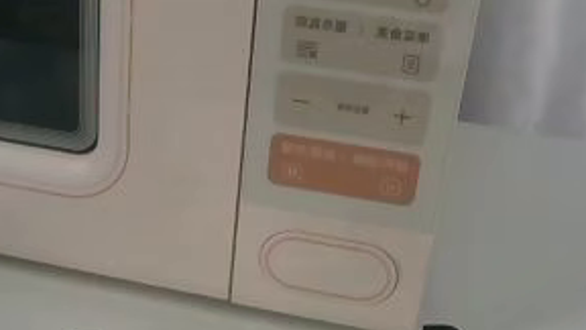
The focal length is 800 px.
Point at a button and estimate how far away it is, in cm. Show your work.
Location: (308, 263)
Opposite edges: (261, 252), (396, 279)
Size in pixels = √((396 - 261)² + (279 - 252)²) = 138 px
Real size ≈ 5.7 cm
Depth = focal length × real size / size in pixels = 800 × 5.7 / 138 = 33.0 cm
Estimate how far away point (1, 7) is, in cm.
33.6
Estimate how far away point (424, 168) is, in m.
0.311
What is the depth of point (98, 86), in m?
0.337
